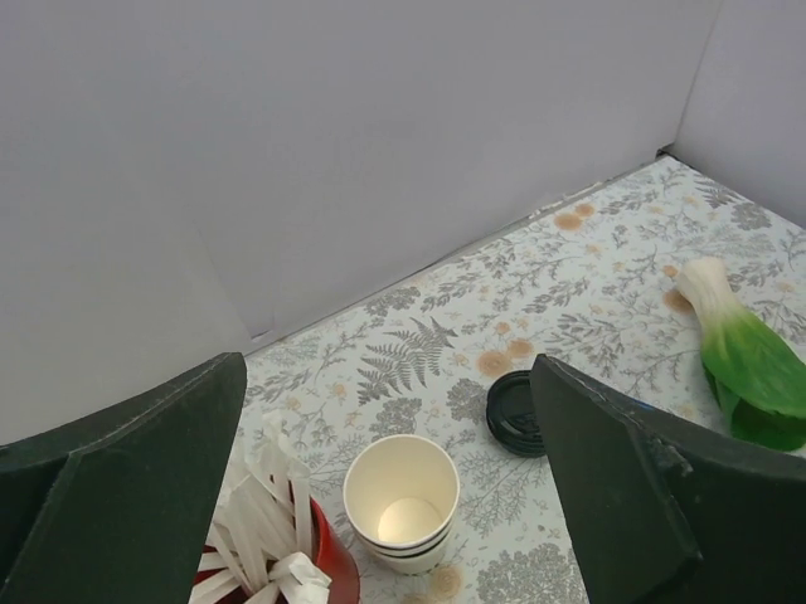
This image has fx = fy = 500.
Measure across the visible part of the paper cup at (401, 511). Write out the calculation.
True size: about 9.1 cm
Edge pixels: (401, 436), (401, 556)
Apparent size = 556 - 436 = 120 px
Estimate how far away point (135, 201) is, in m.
0.484
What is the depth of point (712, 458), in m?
0.072
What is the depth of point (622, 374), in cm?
58.0
